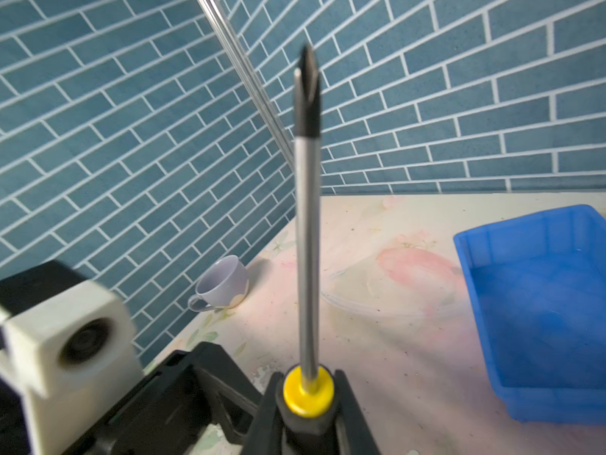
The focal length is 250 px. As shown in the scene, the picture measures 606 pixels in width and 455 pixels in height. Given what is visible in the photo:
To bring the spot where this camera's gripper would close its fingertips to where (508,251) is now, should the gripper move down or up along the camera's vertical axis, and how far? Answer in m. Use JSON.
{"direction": "up", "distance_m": 0.024}

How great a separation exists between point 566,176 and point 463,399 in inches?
14.48

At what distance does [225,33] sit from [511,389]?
885mm

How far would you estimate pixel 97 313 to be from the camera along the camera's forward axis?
9.2 cm

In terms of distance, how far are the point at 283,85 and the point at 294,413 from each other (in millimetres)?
760

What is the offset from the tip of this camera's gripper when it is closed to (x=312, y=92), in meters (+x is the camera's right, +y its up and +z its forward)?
(0.002, 0.077, -0.044)

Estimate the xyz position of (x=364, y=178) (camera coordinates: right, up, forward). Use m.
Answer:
(0.169, 0.124, 0.706)

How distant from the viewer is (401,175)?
613mm

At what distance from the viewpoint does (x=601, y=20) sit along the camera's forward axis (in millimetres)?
293

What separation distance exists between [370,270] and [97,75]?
0.700 meters

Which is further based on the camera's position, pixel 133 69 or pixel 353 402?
pixel 133 69

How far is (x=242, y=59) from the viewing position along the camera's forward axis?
73.8cm

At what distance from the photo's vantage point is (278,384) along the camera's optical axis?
79 millimetres

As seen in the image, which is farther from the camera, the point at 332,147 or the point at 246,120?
the point at 246,120

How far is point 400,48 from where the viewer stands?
0.449 metres

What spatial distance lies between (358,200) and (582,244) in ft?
1.420

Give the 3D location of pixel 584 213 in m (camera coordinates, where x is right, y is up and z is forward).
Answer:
(0.311, 0.014, 0.284)

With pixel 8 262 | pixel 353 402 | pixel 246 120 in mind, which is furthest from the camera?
pixel 246 120

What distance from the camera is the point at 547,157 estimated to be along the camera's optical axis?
0.401m

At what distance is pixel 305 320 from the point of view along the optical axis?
0.216ft

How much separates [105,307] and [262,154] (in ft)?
2.508

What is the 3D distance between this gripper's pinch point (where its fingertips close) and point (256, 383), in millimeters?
356

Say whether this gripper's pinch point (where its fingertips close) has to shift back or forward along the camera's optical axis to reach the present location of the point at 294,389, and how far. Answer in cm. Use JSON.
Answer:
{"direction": "back", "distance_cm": 2.2}

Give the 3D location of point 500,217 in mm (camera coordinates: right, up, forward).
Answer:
(316, 15, 410)

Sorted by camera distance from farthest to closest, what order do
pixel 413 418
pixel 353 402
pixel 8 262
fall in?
pixel 8 262 → pixel 413 418 → pixel 353 402

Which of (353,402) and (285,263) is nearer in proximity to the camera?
(353,402)

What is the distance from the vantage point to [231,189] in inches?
30.09
